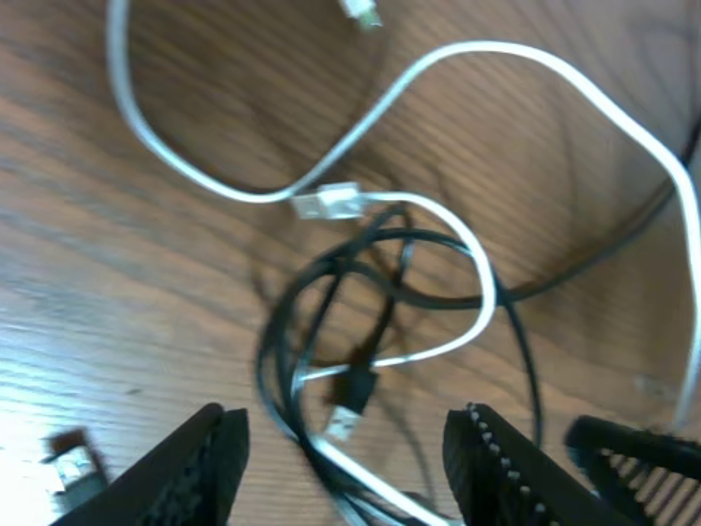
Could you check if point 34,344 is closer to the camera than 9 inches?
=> yes
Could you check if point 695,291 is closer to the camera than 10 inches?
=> no
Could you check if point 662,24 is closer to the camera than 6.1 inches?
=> no
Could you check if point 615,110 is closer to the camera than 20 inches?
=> yes
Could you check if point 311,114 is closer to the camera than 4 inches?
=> no
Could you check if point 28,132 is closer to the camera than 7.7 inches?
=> yes
